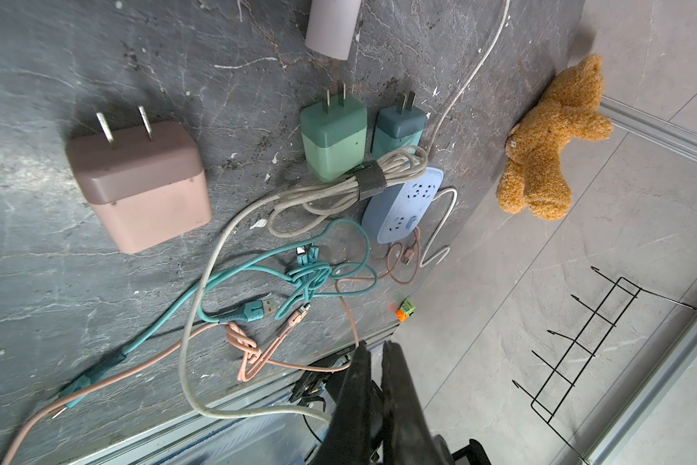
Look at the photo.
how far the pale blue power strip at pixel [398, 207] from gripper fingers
Roughly 21.5 cm.
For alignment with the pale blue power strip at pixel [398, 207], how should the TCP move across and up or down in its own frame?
Right: 2.1 cm; down: 5.5 cm.
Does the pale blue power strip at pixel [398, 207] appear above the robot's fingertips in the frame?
Yes.
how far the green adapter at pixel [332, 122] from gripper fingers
Roughly 13.2 cm.
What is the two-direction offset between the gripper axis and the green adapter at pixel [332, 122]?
Left: 2.9 cm; up: 4.8 cm.
